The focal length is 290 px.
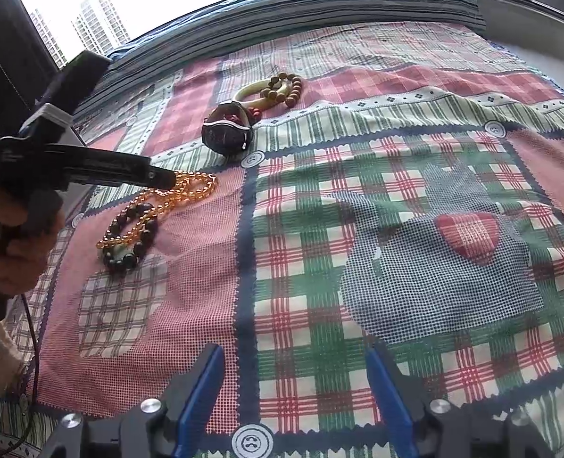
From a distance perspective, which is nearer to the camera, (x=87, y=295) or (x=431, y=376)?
(x=431, y=376)

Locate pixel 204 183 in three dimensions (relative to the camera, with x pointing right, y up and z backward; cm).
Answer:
(-7.3, 4.5, -26.9)

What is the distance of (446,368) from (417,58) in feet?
1.41

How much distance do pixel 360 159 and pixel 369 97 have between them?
0.12 m

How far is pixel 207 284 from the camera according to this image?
0.19 meters

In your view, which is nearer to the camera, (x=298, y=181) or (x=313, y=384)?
(x=313, y=384)

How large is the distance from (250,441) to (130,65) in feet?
2.51

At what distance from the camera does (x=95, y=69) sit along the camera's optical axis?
0.15 meters

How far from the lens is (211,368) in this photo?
91 mm

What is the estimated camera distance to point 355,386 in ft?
0.43

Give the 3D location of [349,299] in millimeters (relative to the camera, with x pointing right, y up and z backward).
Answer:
(39, -40, -161)

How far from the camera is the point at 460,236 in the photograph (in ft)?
0.53

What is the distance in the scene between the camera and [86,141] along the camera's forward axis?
518 mm

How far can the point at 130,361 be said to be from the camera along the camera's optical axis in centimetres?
16.4

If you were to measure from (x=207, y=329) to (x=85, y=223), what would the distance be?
0.25 m

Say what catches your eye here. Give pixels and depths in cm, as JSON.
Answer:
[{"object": "checked quilt", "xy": [323, 275], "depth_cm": 17.8}]

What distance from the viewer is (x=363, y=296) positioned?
0.524 feet

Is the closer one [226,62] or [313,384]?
[313,384]
